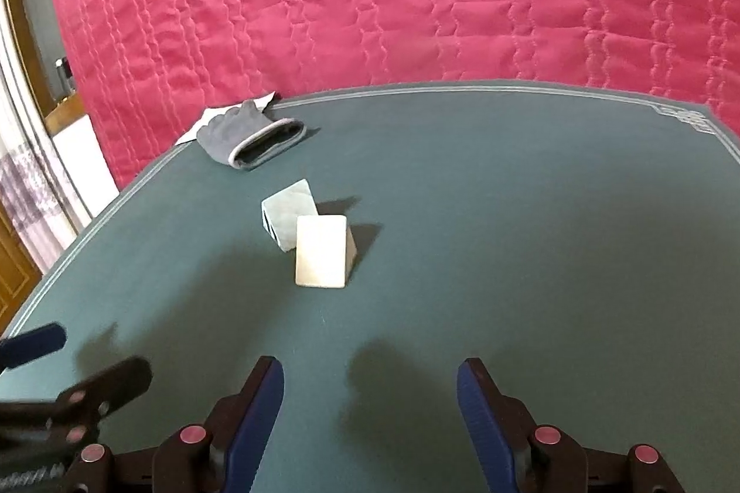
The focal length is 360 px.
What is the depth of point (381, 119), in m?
0.354
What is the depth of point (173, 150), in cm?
45.8
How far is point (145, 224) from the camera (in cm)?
31.1
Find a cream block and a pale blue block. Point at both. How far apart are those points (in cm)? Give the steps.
Cream block: at (321, 252), depth ≈ 19.9 cm
Pale blue block: at (289, 215), depth ≈ 21.2 cm
Gap across the image ≈ 3.1 cm
Depth gap = 21.2 - 19.9 = 1.3 cm
Distance = √(gap across the image² + depth gap²) = √(3.1² + 1.3²) = 3.4 cm
